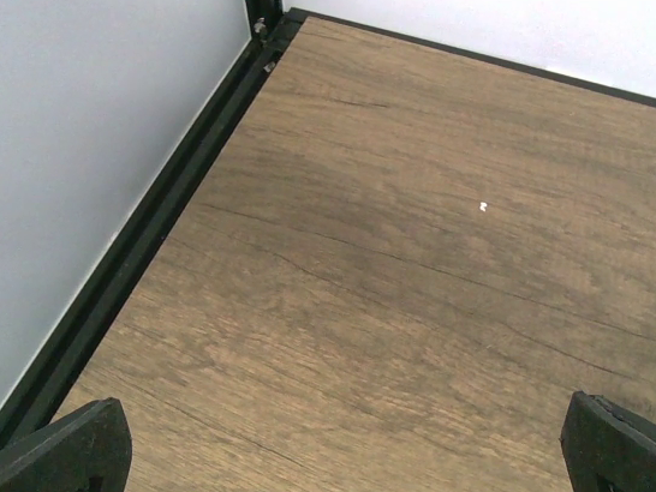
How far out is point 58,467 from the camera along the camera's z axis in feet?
0.241

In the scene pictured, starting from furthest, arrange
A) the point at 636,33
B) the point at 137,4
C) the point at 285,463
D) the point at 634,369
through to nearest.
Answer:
1. the point at 636,33
2. the point at 137,4
3. the point at 634,369
4. the point at 285,463

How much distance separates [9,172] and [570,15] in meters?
0.457

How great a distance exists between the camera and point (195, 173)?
0.403 meters

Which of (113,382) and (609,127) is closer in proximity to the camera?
(113,382)

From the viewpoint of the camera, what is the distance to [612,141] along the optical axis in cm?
39.4

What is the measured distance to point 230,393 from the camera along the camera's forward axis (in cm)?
29.5

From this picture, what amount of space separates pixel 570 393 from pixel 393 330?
119mm

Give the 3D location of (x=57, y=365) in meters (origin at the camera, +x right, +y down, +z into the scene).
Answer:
(-0.197, 0.087, 0.345)

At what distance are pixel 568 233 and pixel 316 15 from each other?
0.342m

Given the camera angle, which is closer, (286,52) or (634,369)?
(634,369)

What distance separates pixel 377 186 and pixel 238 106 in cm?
16.7

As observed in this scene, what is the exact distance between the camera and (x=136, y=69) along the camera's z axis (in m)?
0.374

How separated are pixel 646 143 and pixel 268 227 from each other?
329 millimetres

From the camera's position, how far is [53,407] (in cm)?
32.3

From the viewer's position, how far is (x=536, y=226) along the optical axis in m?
0.353

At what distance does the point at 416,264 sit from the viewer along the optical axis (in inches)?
13.33

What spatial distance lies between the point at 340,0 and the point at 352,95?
13.5cm

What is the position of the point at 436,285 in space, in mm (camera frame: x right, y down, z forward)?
(77, 28, 330)

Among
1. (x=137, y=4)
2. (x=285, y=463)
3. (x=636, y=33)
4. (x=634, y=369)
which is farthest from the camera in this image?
(x=636, y=33)

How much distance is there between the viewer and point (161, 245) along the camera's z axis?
34.7 centimetres

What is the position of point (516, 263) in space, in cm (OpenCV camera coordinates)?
(13.7, 1.3, 33.8)

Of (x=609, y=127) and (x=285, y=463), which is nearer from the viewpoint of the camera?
(x=285, y=463)
